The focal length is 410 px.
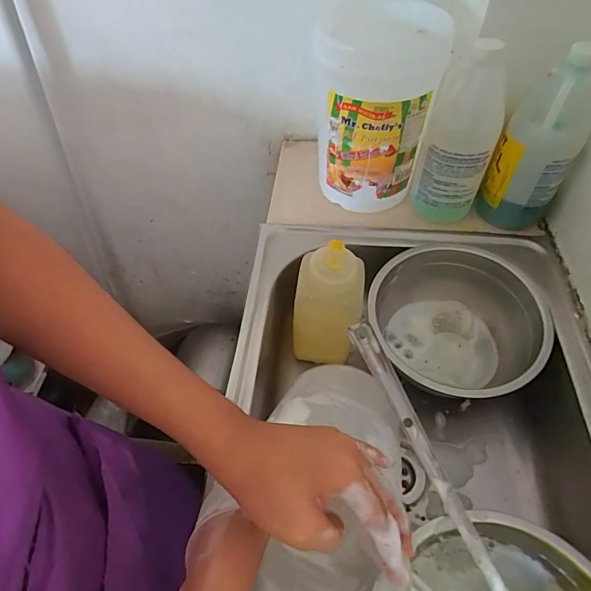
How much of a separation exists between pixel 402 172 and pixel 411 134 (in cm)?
5.5

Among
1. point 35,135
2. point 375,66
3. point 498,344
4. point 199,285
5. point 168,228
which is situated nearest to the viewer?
point 375,66

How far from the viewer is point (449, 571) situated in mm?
395

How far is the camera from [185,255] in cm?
100.8

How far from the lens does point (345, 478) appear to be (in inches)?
9.81

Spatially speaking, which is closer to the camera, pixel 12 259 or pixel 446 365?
pixel 12 259

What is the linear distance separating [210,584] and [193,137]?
693 mm

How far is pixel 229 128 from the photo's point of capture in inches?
28.63

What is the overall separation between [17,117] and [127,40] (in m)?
0.263

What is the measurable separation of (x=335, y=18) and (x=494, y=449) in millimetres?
616

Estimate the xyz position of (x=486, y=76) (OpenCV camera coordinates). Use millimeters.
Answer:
(206, -236, 447)

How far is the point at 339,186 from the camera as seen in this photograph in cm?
58.2

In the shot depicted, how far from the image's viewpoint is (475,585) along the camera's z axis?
388mm

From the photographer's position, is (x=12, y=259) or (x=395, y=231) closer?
(x=12, y=259)

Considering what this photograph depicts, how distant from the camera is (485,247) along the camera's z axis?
0.566m

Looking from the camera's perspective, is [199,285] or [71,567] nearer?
[71,567]

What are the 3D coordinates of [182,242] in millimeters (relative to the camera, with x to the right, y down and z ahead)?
(-264, -125, 974)

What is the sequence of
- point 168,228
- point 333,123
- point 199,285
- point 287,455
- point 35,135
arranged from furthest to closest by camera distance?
point 199,285
point 168,228
point 35,135
point 333,123
point 287,455

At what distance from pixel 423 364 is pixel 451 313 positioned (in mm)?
88

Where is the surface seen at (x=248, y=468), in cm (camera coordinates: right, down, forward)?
(-2.9, 10.7, 25.7)

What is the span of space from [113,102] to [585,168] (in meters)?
0.718

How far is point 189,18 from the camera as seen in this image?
0.575 m

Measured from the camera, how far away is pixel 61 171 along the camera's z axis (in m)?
0.798
